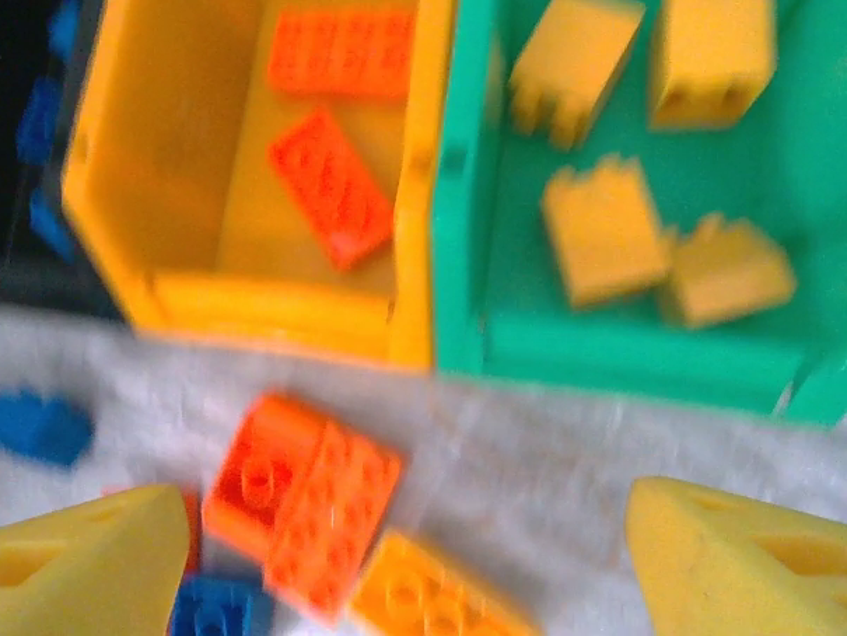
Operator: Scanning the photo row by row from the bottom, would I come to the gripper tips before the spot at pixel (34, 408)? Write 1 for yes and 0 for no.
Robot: 1
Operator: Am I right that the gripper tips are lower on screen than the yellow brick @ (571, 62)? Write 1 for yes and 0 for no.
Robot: 1
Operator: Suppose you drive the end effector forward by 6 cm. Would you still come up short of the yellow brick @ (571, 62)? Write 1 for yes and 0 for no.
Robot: 1
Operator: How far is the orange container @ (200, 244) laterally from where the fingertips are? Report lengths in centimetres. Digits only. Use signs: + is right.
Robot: -8.6
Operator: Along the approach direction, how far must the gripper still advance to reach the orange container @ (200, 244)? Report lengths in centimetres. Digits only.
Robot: 15.2
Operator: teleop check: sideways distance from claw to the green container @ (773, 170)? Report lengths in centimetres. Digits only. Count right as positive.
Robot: +13.2
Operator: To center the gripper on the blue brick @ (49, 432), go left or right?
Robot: left
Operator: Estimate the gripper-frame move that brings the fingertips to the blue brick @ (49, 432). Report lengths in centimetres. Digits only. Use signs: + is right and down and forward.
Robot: [-14.7, +7.4, +11.2]
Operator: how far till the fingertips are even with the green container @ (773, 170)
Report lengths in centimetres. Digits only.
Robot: 12.4
